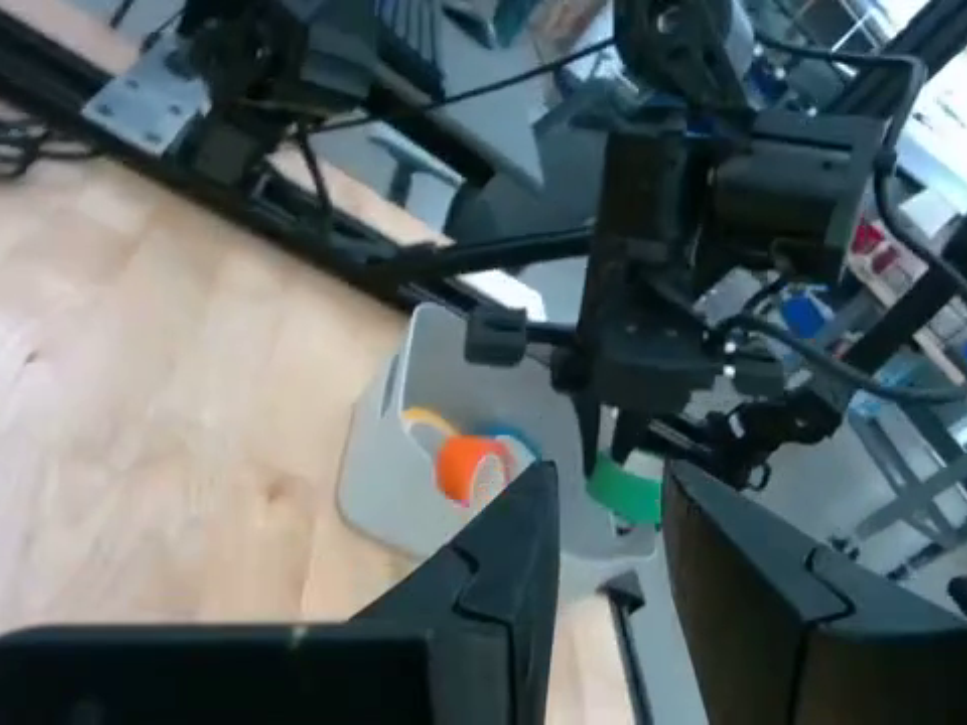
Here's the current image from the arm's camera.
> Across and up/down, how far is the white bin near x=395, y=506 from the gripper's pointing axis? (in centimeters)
9.3 cm to the left and 13.5 cm down
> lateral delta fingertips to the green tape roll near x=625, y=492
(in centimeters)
3.6 cm to the right
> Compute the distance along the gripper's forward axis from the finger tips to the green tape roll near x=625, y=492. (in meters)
Approx. 0.248 m
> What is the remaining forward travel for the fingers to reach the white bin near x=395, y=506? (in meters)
Approx. 0.209 m
